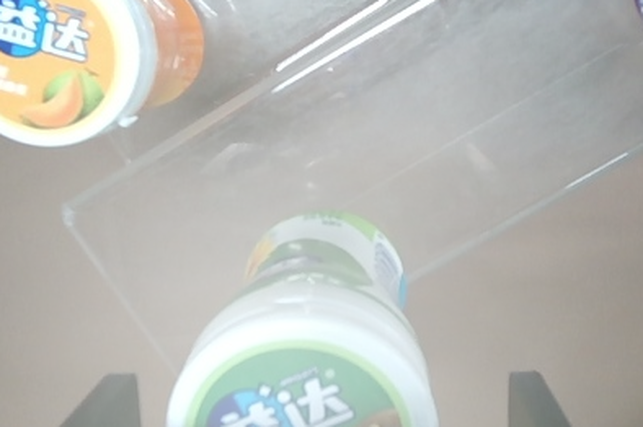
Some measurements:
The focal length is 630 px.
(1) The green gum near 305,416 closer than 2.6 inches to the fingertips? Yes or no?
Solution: Yes
